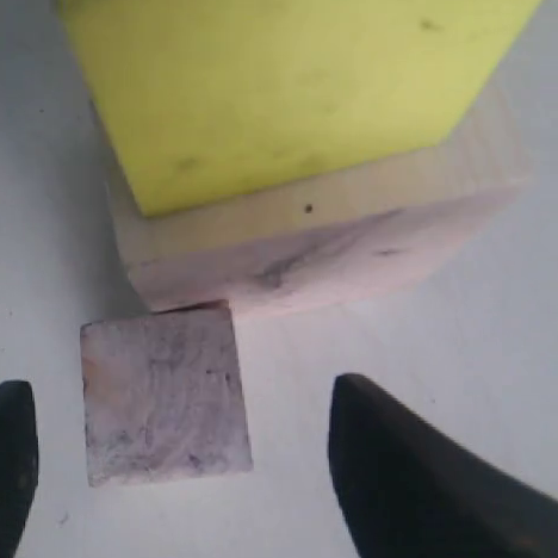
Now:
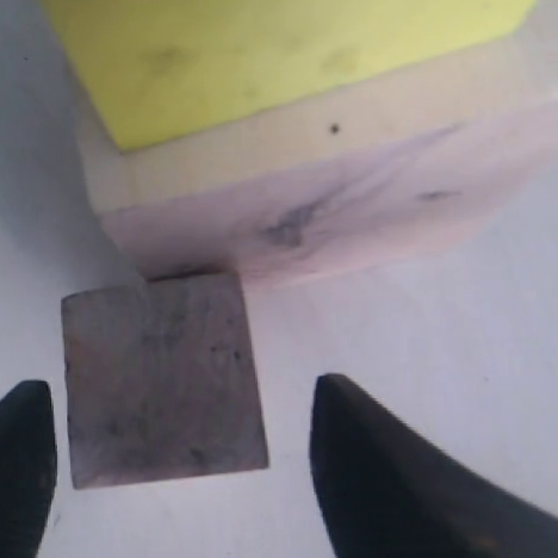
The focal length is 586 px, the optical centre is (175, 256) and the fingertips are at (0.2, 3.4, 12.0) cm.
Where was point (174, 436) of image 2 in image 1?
[175, 444]
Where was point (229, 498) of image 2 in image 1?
[216, 500]
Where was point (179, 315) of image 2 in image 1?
[180, 343]
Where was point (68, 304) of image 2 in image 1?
[86, 332]
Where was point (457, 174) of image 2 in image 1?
[406, 238]
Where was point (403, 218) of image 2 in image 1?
[364, 268]
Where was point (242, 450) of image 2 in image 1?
[231, 456]
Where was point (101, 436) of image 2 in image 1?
[114, 443]
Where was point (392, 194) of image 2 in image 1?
[354, 252]
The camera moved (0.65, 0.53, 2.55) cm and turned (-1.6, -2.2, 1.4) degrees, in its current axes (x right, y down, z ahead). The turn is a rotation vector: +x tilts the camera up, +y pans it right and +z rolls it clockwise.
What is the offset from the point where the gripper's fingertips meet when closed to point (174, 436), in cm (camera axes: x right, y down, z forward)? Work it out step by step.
Same point in image 1: (175, 444)
Lens distortion: small
Without the rotation = (175, 444) rotated by (1.6, 2.2, -1.4) degrees = (202, 426)
Shift in x = 202 − 174 = 28 px
Pixels from centre = 202 − 175 = 27 px
Depth = (focal length × move right − pixels from centre × move ahead) / shift = (586 × 0.65 − 27 × 2.55) / 28 = (380.9 − 68.85) / 28 = 312.05 / 28 = 11.1 cm
Right of the camera = (x − centre x) × depth / focal length = (174 − 175) × 11.1 / 586 = 0.0 cm
Down from the camera = (y − centre y) × depth / focal length = (436 − 256) × 11.1 / 586 = 3.4 cm
From the fingertips = (right, down, depth) − fingertips = (0.0, 3.4, 11.1) − (0.2, 3.4, 12.0) = (-0.2, 0.0, -0.9) cm
Between the fingers? yes
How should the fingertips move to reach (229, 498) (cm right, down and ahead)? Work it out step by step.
Same point in image 1: (216, 500)
Lens distortion: small
Without the rotation = (216, 500) rotated by (1.6, 2.2, -1.4) degrees = (244, 481)
Shift in y = 481 − 498 = -17 px
Pixels from centre = 481 − 256 = 225 px
Depth = (focal length × move down − pixels from centre × move ahead) / shift = (586 × 0.53 − 225 × 2.55) / (-17) = (310.58 − 573.75) / (-17) = -263.17 / (-17) = 15.5 cm
Right of the camera = (x − centre x) × depth / focal length = (229 − 175) × 15.5 / 586 = 1.4 cm
Down from the camera = (y − centre y) × depth / focal length = (498 − 256) × 15.5 / 586 = 6.4 cm
From the fingertips = (right, down, depth) − fingertips = (1.4, 6.4, 15.5) − (0.2, 3.4, 12.0) = (1.2, 3.0, 3.5) cm
Between the fingers? no
